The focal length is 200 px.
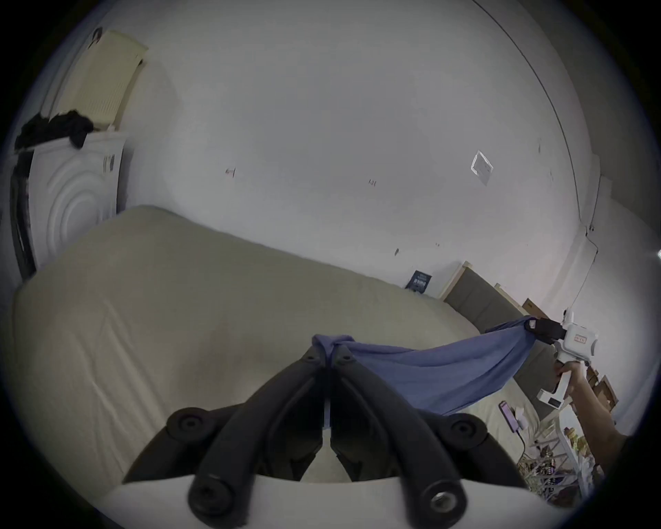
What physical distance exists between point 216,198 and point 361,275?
2.755 feet

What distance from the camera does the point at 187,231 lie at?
653 millimetres

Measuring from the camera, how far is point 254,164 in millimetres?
751

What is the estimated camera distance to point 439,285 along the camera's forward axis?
1325 mm

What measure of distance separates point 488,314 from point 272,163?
4.752ft

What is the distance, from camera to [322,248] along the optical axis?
100.8 centimetres

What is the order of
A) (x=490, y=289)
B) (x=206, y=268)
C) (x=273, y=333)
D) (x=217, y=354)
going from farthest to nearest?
(x=490, y=289) → (x=206, y=268) → (x=273, y=333) → (x=217, y=354)

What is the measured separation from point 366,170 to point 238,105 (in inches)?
26.53

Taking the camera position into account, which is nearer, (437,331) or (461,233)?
(437,331)

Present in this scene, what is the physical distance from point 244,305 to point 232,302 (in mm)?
35

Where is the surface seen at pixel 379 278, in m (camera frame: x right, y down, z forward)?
(0.302, 0.081, 1.179)

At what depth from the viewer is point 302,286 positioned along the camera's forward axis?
698 millimetres

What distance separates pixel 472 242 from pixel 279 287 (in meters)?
1.373

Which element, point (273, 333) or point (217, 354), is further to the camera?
point (273, 333)

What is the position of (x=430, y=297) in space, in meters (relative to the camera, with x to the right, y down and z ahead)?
(0.687, 0.224, 1.227)

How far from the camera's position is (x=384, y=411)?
0.054 m

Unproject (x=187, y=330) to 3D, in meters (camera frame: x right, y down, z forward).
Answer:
(-0.306, 0.140, 0.328)

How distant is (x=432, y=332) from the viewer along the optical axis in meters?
0.783

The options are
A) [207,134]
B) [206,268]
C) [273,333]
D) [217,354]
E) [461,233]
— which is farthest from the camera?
[461,233]

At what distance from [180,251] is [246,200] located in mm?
403

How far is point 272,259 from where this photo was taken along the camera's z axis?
0.783m

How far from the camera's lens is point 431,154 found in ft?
2.816
